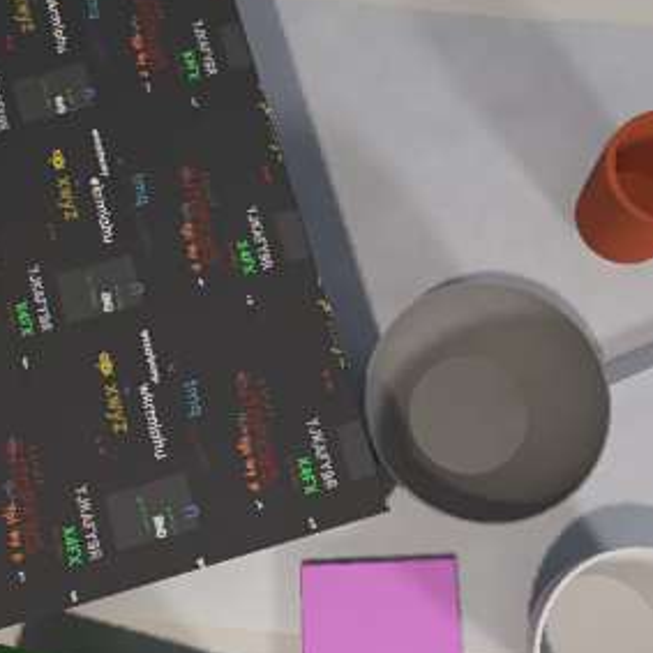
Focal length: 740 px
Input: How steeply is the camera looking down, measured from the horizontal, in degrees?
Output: approximately 76°
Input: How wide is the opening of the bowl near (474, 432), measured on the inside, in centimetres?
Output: approximately 8.6 cm
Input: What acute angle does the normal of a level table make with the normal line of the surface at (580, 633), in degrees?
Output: approximately 0°
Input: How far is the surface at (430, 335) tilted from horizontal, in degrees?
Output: approximately 58°
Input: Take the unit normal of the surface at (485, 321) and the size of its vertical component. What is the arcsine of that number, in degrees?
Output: approximately 30°
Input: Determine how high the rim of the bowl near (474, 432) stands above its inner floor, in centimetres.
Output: approximately 4.2 cm
